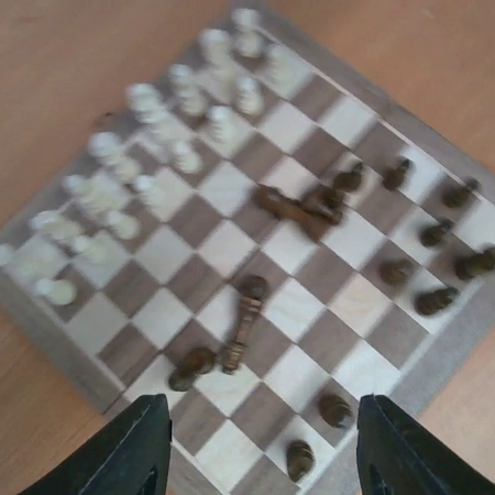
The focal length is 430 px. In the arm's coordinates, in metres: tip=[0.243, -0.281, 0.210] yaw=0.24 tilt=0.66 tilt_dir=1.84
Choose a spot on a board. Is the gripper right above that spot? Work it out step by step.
Board: at (344, 334)
Where the gripper would land: (271, 385)
Error right in the picture ≈ 0.046 m
Error up in the picture ≈ 0.030 m
Picture right, in the arm's axes = (cos(yaw), sin(yaw)) = (cos(0.24), sin(0.24)) = (0.971, 0.238)
Picture up, in the arm's axes = (-sin(yaw), cos(yaw)) = (-0.238, 0.971)
Move = error right * picture right + error up * picture up = 0.046 * (0.971, 0.238) + 0.030 * (-0.238, 0.971) = (0.038, 0.040) m
Goal = tip + move = (0.243, -0.281) + (0.038, 0.040) = (0.281, -0.241) m
Length of the move = sqrt(0.038^2 + 0.040^2) = 0.055 m
Lined up (within 0.02 m)? 0.055 >= 0.02, so no
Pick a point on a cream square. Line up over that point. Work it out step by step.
Cream square: at (295, 376)
Where the gripper would land: (271, 385)
Error right in the picture ≈ 0.015 m
Error up in the picture ≈ 0.005 m
Picture right, in the arm's axes = (cos(yaw), sin(yaw)) = (cos(0.24), sin(0.24)) = (0.971, 0.238)
Picture up, in the arm's axes = (-sin(yaw), cos(yaw)) = (-0.238, 0.971)
Move = error right * picture right + error up * picture up = 0.015 * (0.971, 0.238) + 0.005 * (-0.238, 0.971) = (0.013, 0.008) m
Goal = tip + move = (0.243, -0.281) + (0.013, 0.008) = (0.256, -0.273) m
Length of the move = sqrt(0.013^2 + 0.008^2) = 0.015 m
Lined up before the move (within 0.02 m)? 0.015 < 0.02, so yes
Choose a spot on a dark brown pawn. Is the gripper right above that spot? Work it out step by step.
Dark brown pawn: at (300, 455)
Where the gripper would land: (271, 385)
Error right in the picture ≈ 0.015 m
Error up in the picture ≈ -0.035 m
Picture right, in the arm's axes = (cos(yaw), sin(yaw)) = (cos(0.24), sin(0.24)) = (0.971, 0.238)
Picture up, in the arm's axes = (-sin(yaw), cos(yaw)) = (-0.238, 0.971)
Move = error right * picture right + error up * picture up = 0.015 * (0.971, 0.238) + (-0.035) * (-0.238, 0.971) = (0.023, -0.030) m
Goal = tip + move = (0.243, -0.281) + (0.023, -0.030) = (0.266, -0.311) m
Length of the move = sqrt(0.023^2 + (-0.030)^2) = 0.038 m
Lined up (within 0.02 m)? 0.038 >= 0.02, so no
